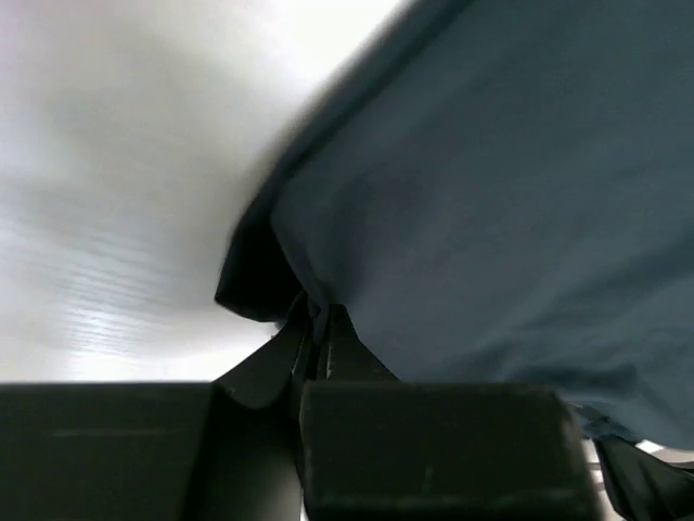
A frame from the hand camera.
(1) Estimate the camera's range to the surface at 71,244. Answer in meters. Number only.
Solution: 0.113
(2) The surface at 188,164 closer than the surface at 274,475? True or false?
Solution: false
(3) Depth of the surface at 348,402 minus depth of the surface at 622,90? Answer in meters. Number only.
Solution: -0.078
